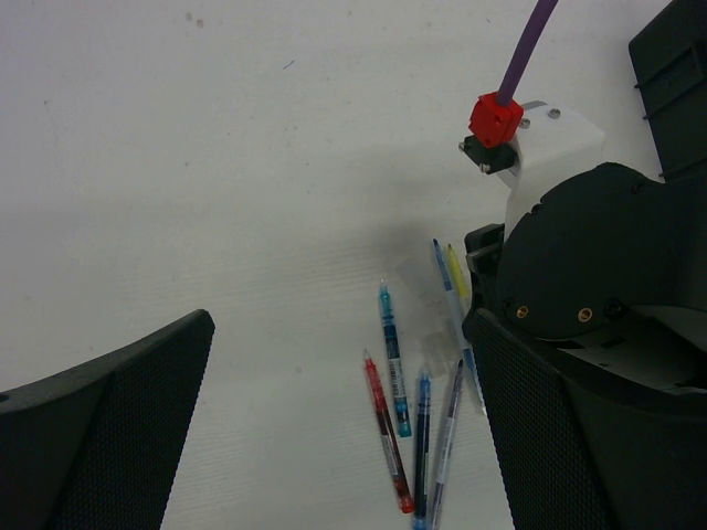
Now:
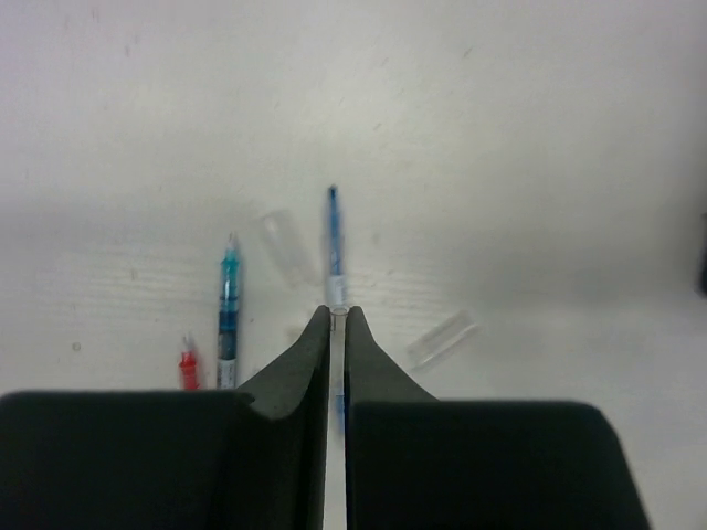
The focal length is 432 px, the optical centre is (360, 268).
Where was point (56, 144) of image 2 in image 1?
[276, 247]
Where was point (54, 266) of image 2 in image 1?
[281, 318]
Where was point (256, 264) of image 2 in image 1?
[398, 295]
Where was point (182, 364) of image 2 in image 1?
[366, 368]
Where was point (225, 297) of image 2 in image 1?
[385, 317]
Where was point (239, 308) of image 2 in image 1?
[393, 325]
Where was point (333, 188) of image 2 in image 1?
[433, 240]
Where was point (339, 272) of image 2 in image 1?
[449, 290]
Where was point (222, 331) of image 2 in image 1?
[388, 340]
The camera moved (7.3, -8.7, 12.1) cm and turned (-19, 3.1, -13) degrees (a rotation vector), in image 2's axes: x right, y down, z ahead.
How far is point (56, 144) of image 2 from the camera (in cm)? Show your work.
In image 1: (276, 247)
Lens distortion: small
Corrected for the turn = (276, 247) rotated by (19, -3.1, 13) degrees = (268, 72)
Disparity in x = 268 - 56 = 212 px
Pixels from centre = 268 - 360 = -92 px
Depth = (focal length * move right - pixels from centre * move ahead) / disparity = (432 * 7.3 - (-92) * 12.1) / 212 = (3153.6 - (-1113.2)) / 212 = 4266.8 / 212 = 20.1 cm
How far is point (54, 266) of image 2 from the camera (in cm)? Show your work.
In image 1: (281, 318)
Lens distortion: small
Corrected for the turn = (281, 318) rotated by (19, -3.1, 13) degrees = (261, 151)
Disparity in x = 261 - 54 = 207 px
Pixels from centre = 261 - 360 = -99 px
Depth = (focal length * move right - pixels from centre * move ahead) / disparity = (432 * 7.3 - (-99) * 12.1) / 207 = (3153.6 - (-1197.9)) / 207 = 4351.5 / 207 = 21.0 cm
